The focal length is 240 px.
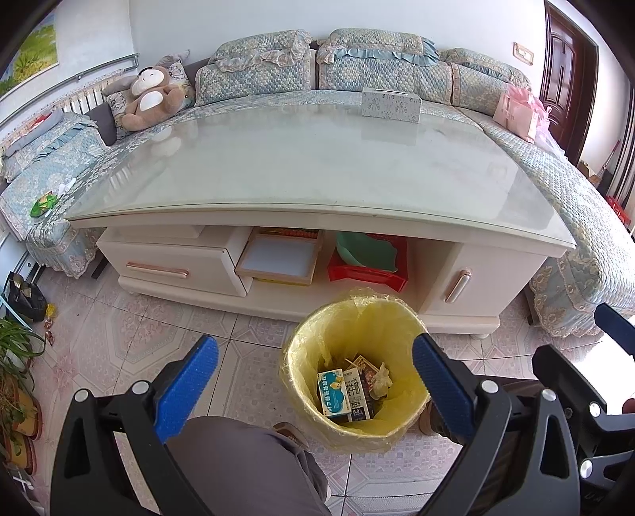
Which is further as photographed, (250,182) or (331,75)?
(331,75)

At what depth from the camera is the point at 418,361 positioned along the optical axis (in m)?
0.102

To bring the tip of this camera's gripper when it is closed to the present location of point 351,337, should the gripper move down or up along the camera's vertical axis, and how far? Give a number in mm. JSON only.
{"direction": "down", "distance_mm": 114}

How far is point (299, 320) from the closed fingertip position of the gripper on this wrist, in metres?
0.548

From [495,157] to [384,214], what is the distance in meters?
0.484

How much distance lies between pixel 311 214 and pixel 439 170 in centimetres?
28.2

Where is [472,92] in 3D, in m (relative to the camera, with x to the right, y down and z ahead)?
(1.104, -1.226, 1.095)

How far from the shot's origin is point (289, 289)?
68.9cm

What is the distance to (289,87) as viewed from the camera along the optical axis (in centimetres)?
131.5

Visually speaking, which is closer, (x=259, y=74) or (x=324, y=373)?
(x=324, y=373)

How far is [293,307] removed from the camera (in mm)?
654

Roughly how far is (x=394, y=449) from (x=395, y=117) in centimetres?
95.3

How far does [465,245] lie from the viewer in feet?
1.292

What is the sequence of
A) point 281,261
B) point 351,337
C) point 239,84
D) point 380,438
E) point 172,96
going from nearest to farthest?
point 380,438, point 351,337, point 281,261, point 172,96, point 239,84

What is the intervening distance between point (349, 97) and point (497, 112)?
3.339 ft

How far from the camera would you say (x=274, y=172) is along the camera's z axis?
41.4 cm

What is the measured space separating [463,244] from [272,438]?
0.436 metres

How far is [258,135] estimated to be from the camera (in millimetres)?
558

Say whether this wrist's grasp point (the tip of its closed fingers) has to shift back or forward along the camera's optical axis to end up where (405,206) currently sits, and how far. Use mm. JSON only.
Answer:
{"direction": "forward", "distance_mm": 205}

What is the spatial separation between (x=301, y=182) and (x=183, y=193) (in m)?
0.230

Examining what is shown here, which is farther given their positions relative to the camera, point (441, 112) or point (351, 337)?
point (441, 112)

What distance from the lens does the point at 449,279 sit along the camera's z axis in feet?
1.553

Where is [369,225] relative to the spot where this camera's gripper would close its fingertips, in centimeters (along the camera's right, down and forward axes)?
(8.3, -9.8, 22.7)

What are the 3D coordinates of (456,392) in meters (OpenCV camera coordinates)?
(0.050, 0.044, 0.067)

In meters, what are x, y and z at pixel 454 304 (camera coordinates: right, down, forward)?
(0.355, 0.094, 0.541)

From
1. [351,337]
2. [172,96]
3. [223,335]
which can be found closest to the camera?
[351,337]

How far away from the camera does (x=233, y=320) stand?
74.4 centimetres
